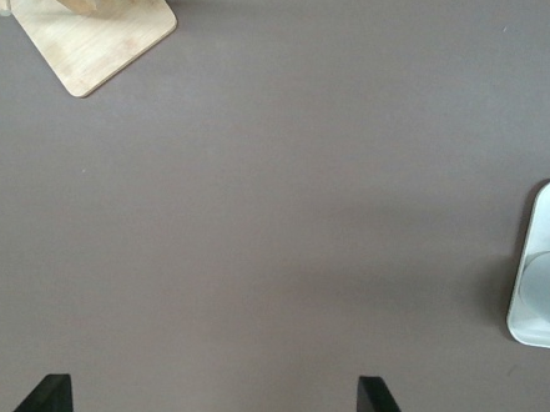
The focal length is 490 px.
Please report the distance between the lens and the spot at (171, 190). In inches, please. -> The depth is 24.1 inches.
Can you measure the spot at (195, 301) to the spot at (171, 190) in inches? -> Looks like 5.9 inches.
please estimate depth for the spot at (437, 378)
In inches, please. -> 25.9 inches or so.
